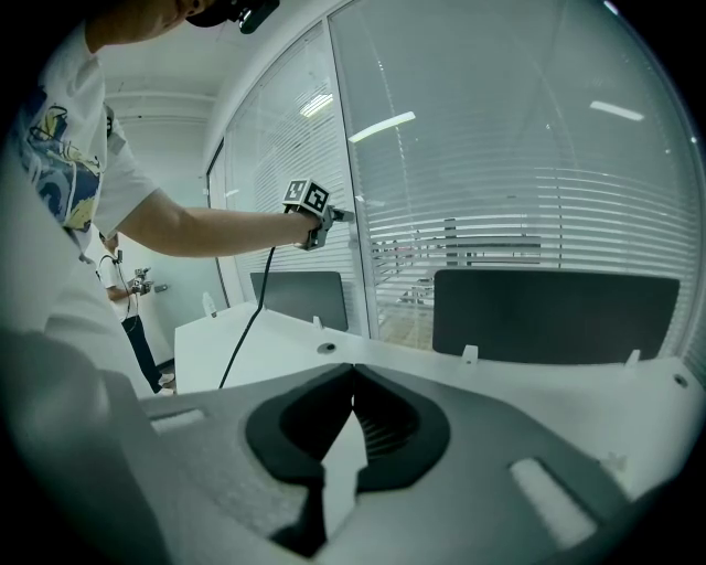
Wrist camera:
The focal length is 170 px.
Comparing the point at column 393, row 159 with the point at column 201, row 224, the nearer to the camera is the point at column 201, row 224.
The camera sees the point at column 244, row 288 at a depth of 120.1 centimetres.
The range from the camera to the point at column 234, row 201 is 102.3 centimetres.
The point at column 231, row 238 is at a depth of 25.5 centimetres.
